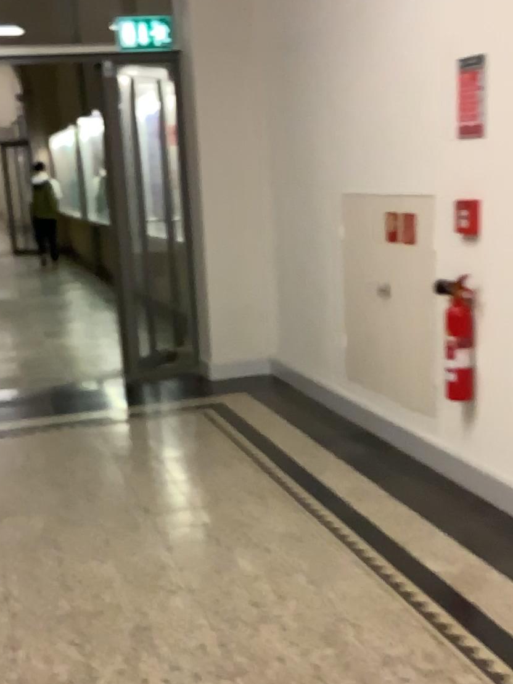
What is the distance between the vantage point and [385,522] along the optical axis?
3.92 m

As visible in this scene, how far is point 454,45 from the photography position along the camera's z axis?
400 centimetres

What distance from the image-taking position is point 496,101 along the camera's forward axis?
3770 mm

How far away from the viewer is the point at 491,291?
154 inches

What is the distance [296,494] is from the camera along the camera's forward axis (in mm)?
4323

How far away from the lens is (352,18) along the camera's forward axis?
4861mm

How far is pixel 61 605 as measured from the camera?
3268 mm

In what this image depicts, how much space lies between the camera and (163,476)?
4.68 meters

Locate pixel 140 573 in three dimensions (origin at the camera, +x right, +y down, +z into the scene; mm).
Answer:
(-417, 829, 3515)

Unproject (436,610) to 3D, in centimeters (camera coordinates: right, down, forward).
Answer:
(56, 84, 311)

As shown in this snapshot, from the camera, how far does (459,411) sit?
418 centimetres

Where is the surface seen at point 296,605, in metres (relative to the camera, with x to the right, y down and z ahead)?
(0.13, 0.85, 3.19)
